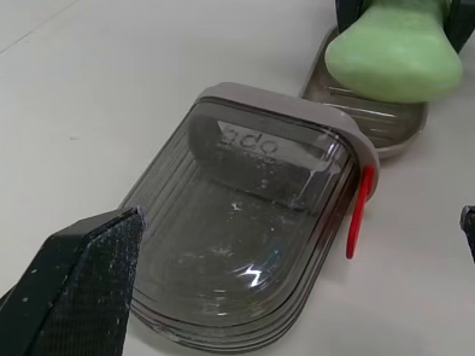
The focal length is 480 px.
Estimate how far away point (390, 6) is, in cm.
20.9
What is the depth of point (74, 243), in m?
0.074
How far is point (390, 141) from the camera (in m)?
0.194
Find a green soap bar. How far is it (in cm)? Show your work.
Location: (396, 56)
Edges: (335, 39), (446, 39)
Size in the image = 446 − 335 = 111 px
True size ≈ 4.6 cm
Depth = focal length × true size / size in the image = 480 × 4.6 / 111 = 19.9 cm
